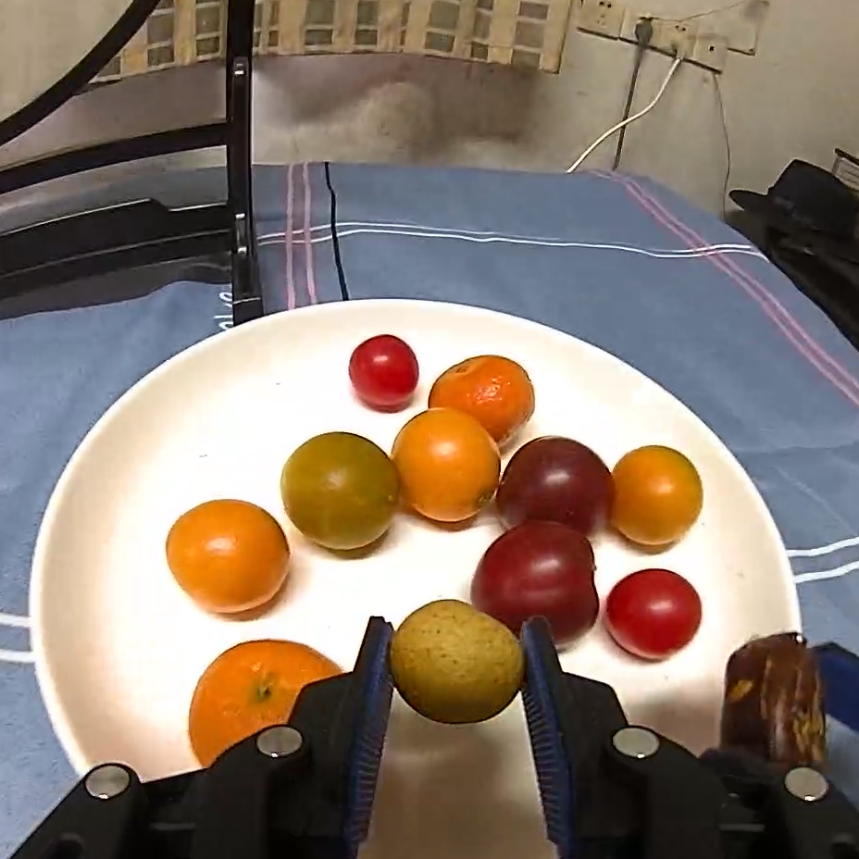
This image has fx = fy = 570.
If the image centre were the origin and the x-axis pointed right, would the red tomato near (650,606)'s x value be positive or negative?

positive

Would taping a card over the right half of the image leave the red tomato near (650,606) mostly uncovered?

no

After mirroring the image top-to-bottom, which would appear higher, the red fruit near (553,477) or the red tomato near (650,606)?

the red tomato

